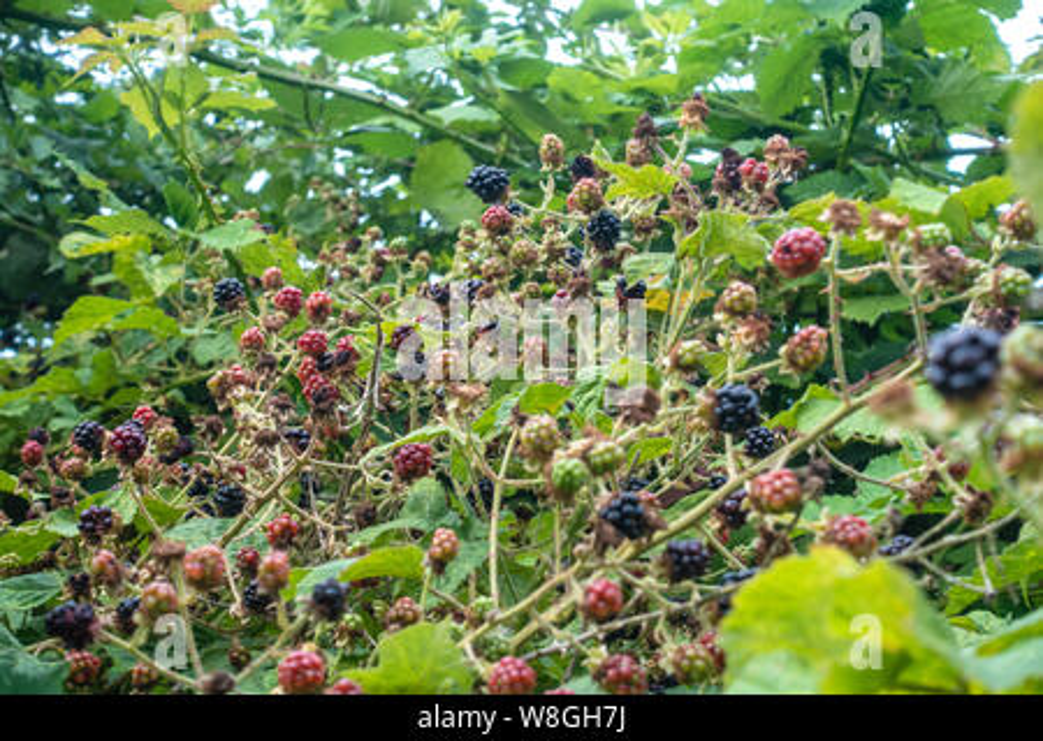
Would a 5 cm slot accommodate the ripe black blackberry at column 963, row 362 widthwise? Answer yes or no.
yes
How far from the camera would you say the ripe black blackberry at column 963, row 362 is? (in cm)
Around 34 cm.
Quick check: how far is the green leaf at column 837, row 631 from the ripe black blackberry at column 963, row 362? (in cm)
Close to 8 cm.
